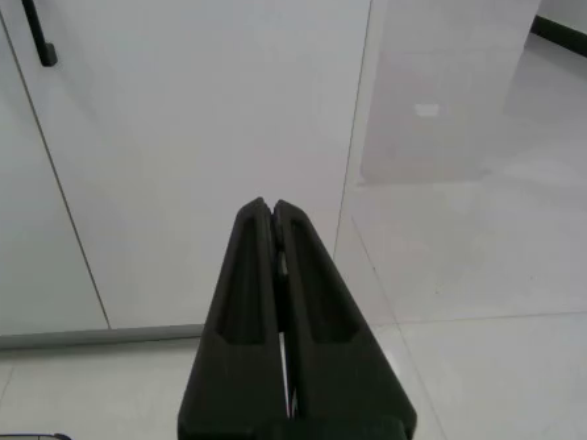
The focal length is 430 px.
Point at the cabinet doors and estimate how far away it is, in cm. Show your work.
Pixel: (203, 133)
Endpoints: (51, 158), (346, 158)
Apparent span = 346 - 51 = 295 px
Actual span ≈ 38.5 cm
Depth = focal length × actual span / apparent span = 430 × 38.5 / 295 = 56.1 cm
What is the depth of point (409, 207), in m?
1.124
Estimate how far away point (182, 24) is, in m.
0.460
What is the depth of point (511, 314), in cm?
86.7
